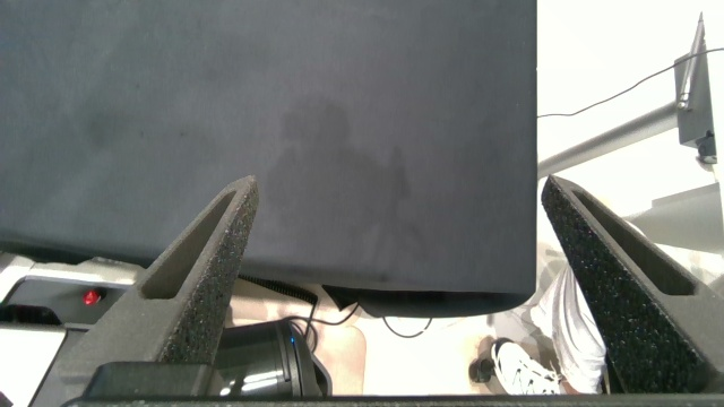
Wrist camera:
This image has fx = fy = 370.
Prompt: Give the depth of pixel (497, 364) relative to the camera. Report lengths in cm.
Response: 106.7

Prompt: Give the depth of pixel (236, 315) relative to the camera. Report lengths in cm.
Response: 101.2

Prompt: Give the depth of pixel (690, 344) relative to the camera. Report lengths in cm.
Response: 6.8

Prompt: Give the depth of pixel (463, 111) relative to the camera. Report lengths in cm.
Response: 40.5

Prompt: Give the depth of pixel (697, 313) relative to the camera. Report lengths in cm.
Response: 7.3

Prompt: Give the depth of pixel (353, 345) relative to the camera. Report lengths in cm.
Response: 107.7

Prompt: What depth would a depth sensor at the camera report for pixel (445, 198)? Report lengths in cm.
Response: 38.3

Prompt: Could you work out the distance between pixel (497, 364) and pixel (463, 111)? Report lengths in cm.
Response: 91.6

